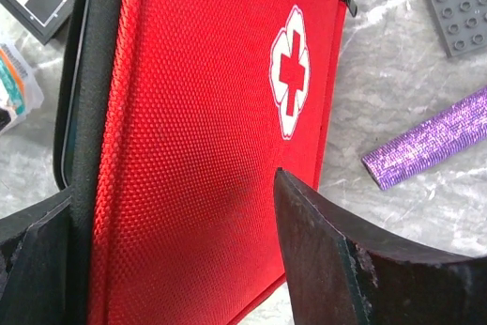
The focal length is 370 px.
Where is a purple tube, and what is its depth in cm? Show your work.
Location: (438, 134)
Opposite edges: (430, 120), (450, 156)
Apparent size = √((450 − 430)² + (156 − 120)²) = 41 px
Real size ≈ 3.7 cm
Distance from the camera = focal length × real size / apparent size = 370 × 3.7 / 41 = 33.4 cm
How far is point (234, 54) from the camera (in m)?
0.148
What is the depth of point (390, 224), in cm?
36.5
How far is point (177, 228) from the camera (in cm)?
12.7
